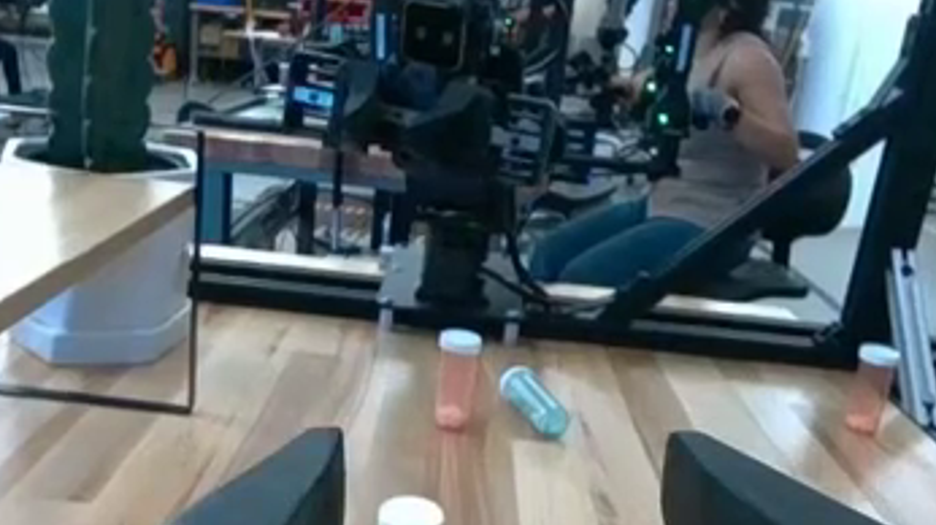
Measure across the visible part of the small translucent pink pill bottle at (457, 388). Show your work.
Physical size ≈ 6.6 cm
Opposite edges: (456, 429), (460, 332)
Size in the image = √((460 − 456)² + (429 − 332)²) = 97 px
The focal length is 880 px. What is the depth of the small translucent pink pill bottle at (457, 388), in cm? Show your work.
Depth = focal length × physical size ÷ size in the image = 880 × 6.6 ÷ 97 = 59.9 cm
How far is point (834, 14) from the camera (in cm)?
458.4
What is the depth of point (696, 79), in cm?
182.4
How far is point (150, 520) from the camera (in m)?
0.437
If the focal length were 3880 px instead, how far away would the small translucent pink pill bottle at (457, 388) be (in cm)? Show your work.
Depth = focal length × physical size ÷ size in the image = 3880 × 6.6 ÷ 97 = 264.0 cm
